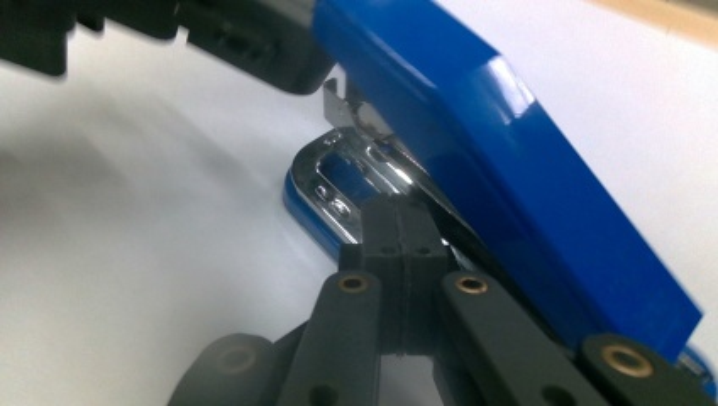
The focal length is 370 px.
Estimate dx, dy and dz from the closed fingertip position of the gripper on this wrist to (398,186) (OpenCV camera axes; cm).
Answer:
(0.2, -1.1, -1.2)

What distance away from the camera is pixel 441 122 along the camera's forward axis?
7.3 cm

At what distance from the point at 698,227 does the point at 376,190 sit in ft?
0.39

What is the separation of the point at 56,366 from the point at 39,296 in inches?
1.00

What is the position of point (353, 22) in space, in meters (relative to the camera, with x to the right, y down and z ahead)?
(-0.001, -0.038, 0.078)

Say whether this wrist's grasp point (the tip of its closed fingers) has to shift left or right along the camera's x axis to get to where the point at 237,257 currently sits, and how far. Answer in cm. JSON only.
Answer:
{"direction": "left", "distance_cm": 4.9}

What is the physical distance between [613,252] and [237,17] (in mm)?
103

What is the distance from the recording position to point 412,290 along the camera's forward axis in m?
0.07

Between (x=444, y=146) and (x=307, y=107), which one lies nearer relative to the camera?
(x=444, y=146)

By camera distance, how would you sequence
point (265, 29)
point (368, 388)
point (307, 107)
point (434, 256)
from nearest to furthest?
point (368, 388) < point (434, 256) < point (265, 29) < point (307, 107)

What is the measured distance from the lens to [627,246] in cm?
7.6

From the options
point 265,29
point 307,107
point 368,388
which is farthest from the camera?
point 307,107

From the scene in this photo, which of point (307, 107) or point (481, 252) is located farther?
point (307, 107)

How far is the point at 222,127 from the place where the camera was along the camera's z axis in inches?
6.36

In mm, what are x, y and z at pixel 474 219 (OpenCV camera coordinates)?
(23, 3, 74)

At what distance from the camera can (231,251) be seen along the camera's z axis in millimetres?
125

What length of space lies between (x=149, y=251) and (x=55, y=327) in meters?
0.03

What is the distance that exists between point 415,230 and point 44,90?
0.659ft

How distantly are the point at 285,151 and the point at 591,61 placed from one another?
0.17 m

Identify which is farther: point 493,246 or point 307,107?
point 307,107

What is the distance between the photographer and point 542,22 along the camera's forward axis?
0.708 feet

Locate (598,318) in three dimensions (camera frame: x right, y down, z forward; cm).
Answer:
(4.3, 2.1, 6.6)

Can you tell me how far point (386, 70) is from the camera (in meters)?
0.08

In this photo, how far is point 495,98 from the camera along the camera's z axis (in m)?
0.07

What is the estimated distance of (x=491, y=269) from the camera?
84mm

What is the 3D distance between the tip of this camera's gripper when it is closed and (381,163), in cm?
1.8

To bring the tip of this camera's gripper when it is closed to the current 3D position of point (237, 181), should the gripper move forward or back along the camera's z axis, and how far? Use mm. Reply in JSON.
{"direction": "forward", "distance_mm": 30}
